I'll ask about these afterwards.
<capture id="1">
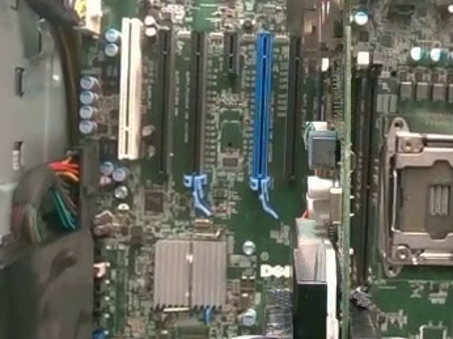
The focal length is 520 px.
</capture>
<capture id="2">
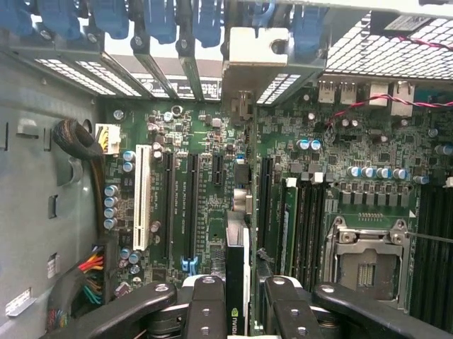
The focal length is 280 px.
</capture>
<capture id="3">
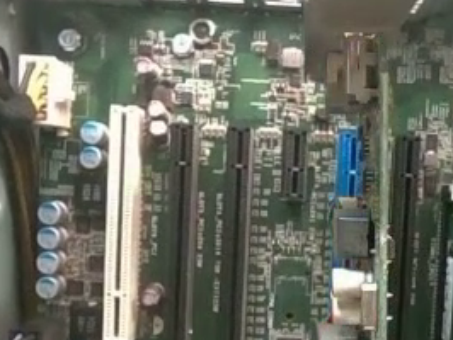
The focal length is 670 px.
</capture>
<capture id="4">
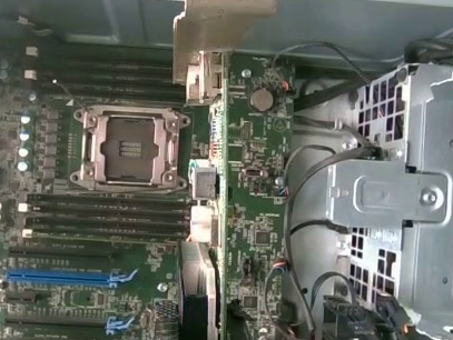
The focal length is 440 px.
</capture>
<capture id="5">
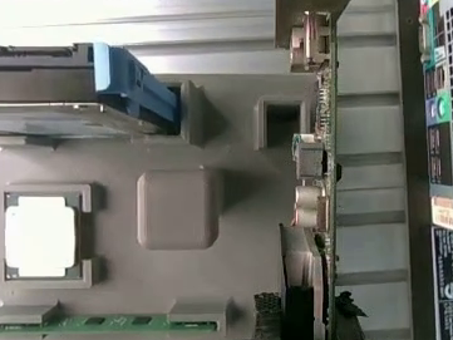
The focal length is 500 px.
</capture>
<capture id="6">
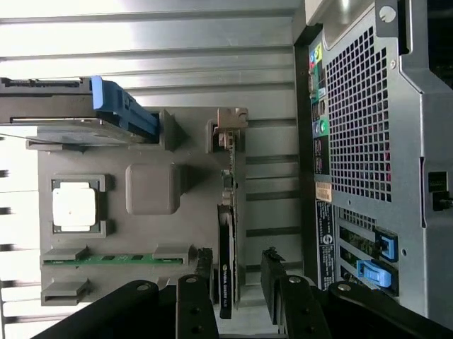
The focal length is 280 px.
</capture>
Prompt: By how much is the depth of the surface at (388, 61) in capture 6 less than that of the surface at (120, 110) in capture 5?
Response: 3.6 cm.

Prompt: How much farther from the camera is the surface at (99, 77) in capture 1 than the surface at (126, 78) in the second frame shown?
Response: 16.5 cm.

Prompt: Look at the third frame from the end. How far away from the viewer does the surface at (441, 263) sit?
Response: About 33.0 cm.

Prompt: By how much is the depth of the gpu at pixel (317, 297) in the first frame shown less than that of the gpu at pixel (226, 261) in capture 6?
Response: 10.0 cm.

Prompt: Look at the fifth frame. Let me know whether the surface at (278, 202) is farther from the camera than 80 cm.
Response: No.

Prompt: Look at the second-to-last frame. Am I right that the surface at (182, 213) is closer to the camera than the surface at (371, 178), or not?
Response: Yes.

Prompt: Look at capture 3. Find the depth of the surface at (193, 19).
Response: About 25.8 cm.

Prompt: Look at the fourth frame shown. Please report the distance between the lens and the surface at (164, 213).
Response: About 38.1 cm.

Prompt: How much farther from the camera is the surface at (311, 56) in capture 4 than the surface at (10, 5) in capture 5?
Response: 5.3 cm.

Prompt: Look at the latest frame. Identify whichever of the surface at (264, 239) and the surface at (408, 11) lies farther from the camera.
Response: The surface at (264, 239).

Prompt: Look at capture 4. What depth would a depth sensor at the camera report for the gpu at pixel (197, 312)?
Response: About 12.6 cm.

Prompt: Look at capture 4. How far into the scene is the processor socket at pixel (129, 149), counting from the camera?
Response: About 38.0 cm.

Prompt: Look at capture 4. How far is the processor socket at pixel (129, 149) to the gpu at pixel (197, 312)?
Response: About 27.3 cm.

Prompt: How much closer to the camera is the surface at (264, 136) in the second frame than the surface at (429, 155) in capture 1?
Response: 7.6 cm.

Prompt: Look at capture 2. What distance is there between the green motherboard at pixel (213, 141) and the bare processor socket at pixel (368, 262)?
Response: About 17.3 cm.

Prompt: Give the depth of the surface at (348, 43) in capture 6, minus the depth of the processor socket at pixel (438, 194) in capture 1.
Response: -11.5 cm.

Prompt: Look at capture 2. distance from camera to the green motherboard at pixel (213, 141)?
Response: About 23.6 cm.

